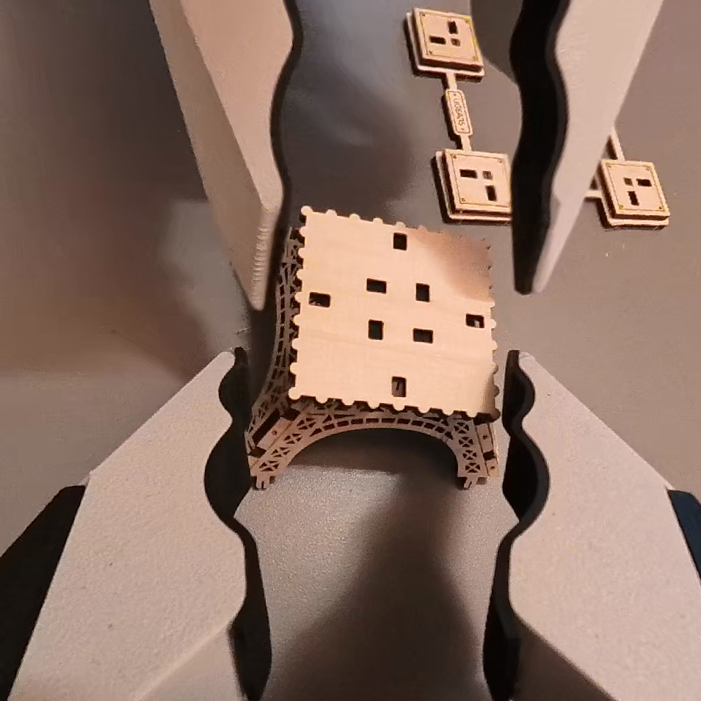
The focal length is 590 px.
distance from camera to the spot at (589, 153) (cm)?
11.8 centimeters
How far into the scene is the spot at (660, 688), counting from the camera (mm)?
58 millimeters
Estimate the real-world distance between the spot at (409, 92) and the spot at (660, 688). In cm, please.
19.2 centimeters
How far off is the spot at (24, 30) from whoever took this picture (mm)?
183 millimeters
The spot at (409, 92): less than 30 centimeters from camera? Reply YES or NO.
YES
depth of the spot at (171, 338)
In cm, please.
15.5 centimeters
